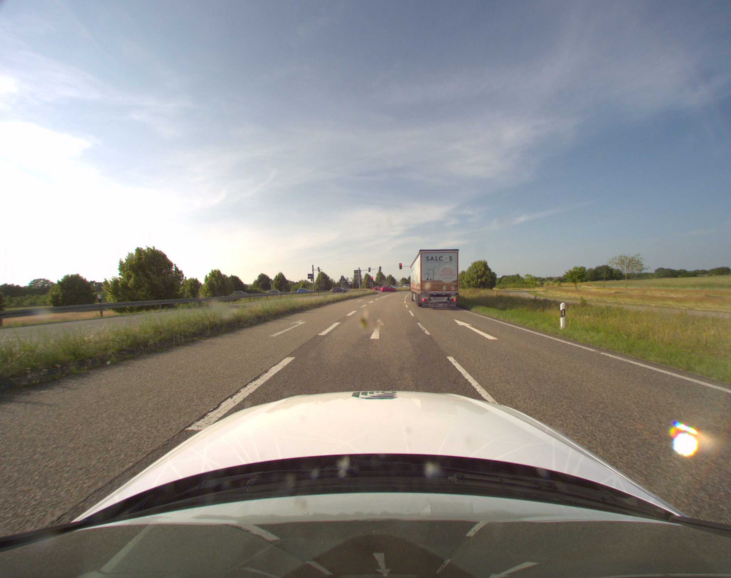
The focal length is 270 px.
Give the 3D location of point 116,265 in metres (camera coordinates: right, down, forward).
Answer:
(-20.54, -1.71, 22.06)

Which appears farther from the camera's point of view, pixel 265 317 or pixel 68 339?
pixel 265 317

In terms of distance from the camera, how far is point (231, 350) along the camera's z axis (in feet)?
22.3

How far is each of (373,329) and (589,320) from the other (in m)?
10.2

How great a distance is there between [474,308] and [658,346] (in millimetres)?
11351

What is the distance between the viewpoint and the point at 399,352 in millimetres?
6356

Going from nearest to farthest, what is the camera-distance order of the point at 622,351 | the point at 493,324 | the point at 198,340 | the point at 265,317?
the point at 622,351 → the point at 198,340 → the point at 493,324 → the point at 265,317

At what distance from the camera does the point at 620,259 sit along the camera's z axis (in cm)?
2869

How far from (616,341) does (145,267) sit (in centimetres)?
2968

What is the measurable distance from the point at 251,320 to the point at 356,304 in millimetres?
13609

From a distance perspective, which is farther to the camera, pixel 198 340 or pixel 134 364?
pixel 198 340

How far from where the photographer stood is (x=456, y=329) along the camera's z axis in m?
9.96

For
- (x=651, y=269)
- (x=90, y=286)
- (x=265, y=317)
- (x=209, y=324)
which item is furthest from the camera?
(x=90, y=286)

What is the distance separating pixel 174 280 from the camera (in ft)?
77.7

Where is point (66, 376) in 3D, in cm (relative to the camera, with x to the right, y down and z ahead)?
(-529, 153, 477)

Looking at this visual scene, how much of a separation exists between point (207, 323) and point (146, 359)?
3644 millimetres

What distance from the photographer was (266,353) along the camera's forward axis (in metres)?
6.53

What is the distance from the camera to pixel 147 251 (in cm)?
2404

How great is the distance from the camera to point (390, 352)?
21.3 feet

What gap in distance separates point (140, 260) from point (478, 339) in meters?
26.9

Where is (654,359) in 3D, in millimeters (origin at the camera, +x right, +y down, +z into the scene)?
(5736, 1442, 5536)

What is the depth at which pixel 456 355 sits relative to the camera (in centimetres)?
610

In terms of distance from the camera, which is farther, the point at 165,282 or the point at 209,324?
the point at 165,282
